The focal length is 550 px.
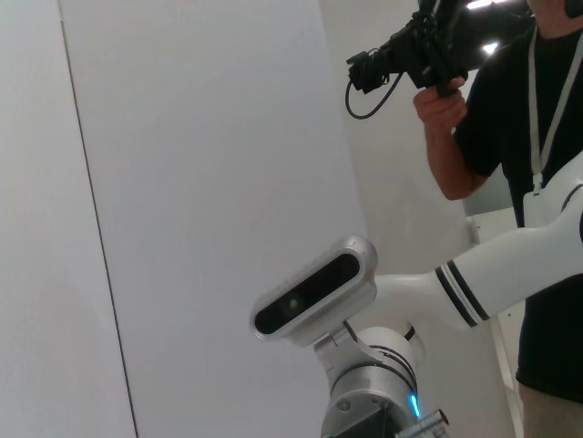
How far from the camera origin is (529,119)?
89.4cm

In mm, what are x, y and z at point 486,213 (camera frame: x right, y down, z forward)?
(613, -25, 1701)

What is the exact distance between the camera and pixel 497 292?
1.640 feet

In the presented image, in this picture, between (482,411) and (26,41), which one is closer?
(26,41)

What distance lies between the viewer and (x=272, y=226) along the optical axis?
0.772 m

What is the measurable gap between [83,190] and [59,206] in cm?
5.8

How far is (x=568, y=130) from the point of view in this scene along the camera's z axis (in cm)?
84.1

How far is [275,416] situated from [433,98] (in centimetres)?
52.0

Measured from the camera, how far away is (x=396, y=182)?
1.670 metres

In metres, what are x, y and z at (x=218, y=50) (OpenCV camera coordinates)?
(-0.095, -0.241, 0.788)

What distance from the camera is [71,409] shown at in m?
0.644

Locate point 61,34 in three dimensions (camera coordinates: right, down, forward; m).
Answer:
(-0.310, -0.260, 0.777)

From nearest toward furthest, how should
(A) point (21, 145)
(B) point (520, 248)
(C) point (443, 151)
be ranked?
(B) point (520, 248)
(A) point (21, 145)
(C) point (443, 151)

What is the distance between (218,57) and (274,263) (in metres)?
0.301

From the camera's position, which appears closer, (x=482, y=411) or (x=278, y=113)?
(x=278, y=113)

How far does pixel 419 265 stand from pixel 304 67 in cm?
100.3

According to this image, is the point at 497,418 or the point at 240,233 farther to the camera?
the point at 497,418

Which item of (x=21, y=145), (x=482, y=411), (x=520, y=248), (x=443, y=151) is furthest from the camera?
(x=482, y=411)

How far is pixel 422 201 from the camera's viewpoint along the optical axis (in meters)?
1.671

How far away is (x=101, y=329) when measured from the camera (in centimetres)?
73.7

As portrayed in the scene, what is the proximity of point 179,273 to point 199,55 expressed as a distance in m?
0.308

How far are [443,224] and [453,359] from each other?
16.81 inches

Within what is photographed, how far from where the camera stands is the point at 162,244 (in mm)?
771
